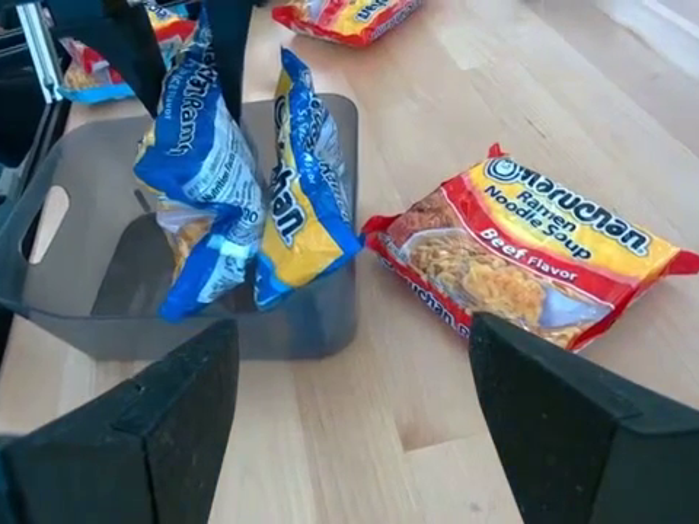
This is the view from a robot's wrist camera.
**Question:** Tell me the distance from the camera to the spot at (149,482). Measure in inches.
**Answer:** 2.3 inches

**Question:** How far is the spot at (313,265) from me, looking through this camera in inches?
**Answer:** 7.5 inches

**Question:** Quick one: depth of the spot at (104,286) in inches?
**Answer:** 12.5 inches

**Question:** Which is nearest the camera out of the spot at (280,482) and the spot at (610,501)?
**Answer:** the spot at (610,501)

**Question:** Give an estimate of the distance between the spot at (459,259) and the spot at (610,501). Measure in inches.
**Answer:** 7.6 inches

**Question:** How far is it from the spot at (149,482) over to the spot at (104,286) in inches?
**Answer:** 11.7 inches

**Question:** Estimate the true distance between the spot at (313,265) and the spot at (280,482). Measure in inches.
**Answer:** 4.4 inches

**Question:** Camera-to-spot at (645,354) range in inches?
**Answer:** 9.7 inches

